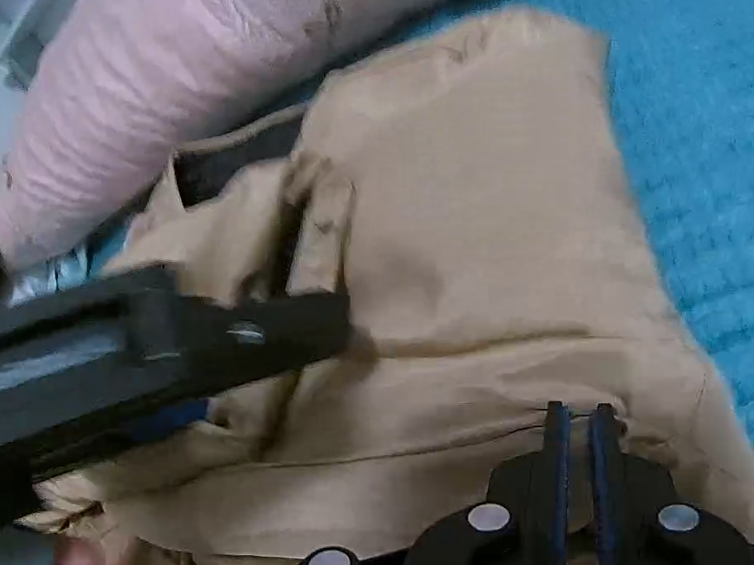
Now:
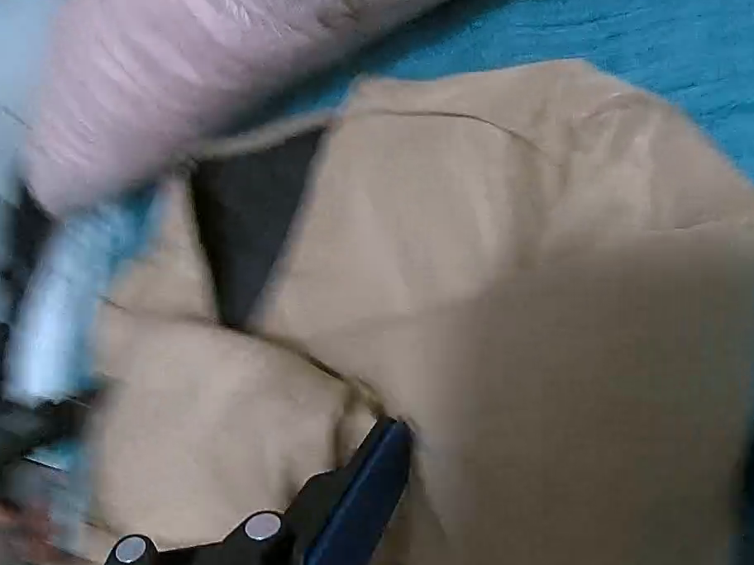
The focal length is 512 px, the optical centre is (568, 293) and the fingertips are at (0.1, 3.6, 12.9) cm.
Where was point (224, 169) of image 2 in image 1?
[200, 165]
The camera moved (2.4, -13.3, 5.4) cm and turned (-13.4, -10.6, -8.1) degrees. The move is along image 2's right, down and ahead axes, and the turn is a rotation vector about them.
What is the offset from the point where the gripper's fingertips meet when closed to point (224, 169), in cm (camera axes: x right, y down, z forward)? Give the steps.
In image 1: (200, 165)
Lens distortion: too large to triangulate
Depth ≈ 25.0 cm
Right of the camera ≈ -20.7 cm
Down from the camera ≈ -7.5 cm
Offset = (right, down, depth) − fingertips = (-20.7, -7.5, 25.0) − (0.1, 3.6, 12.9) = (-20.8, -11.1, 12.1) cm
Between the fingers? no
